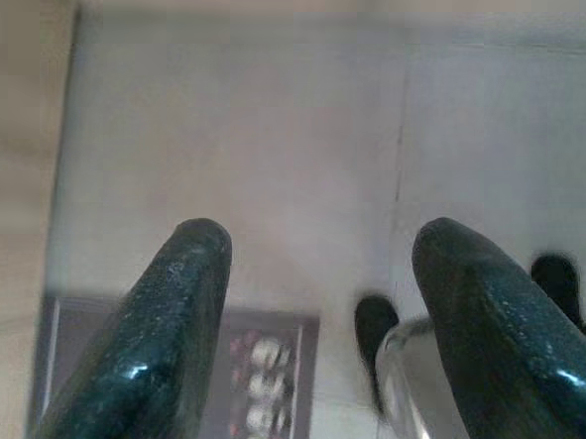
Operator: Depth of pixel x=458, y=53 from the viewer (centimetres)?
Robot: 60.4 centimetres
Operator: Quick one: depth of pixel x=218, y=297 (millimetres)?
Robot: 85 millimetres
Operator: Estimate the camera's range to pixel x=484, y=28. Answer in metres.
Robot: 0.585 metres
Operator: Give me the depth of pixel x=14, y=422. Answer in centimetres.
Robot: 61.7 centimetres
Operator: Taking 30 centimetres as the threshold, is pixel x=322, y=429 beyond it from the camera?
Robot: yes
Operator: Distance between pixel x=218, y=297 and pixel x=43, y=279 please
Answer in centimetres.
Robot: 69.5 centimetres
